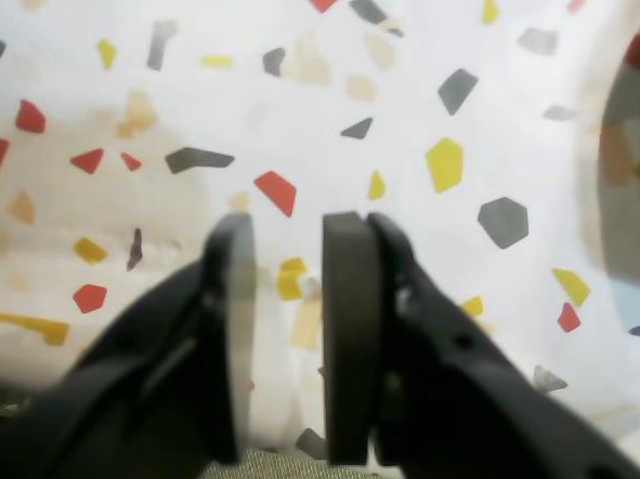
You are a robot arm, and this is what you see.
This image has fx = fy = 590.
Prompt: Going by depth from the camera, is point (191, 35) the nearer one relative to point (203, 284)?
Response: No.

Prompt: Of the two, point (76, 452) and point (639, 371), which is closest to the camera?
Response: point (76, 452)

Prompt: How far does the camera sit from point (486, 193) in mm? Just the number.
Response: 169

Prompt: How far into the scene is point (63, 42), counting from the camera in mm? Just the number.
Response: 172

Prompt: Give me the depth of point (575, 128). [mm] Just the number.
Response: 167

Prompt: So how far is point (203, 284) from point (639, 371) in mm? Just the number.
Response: 133

